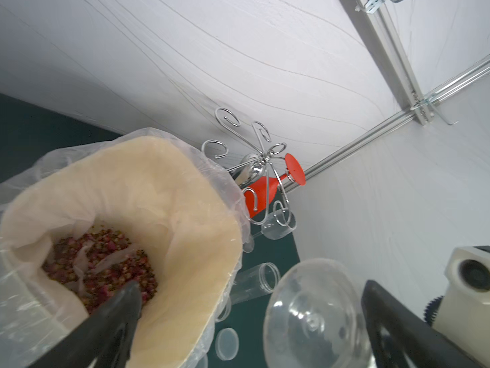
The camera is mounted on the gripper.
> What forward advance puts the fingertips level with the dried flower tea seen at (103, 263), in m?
0.22 metres from the fingertips.
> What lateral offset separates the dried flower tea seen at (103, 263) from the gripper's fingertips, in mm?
253 millimetres left, more or less.
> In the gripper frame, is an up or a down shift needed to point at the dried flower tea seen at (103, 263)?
Shift down.
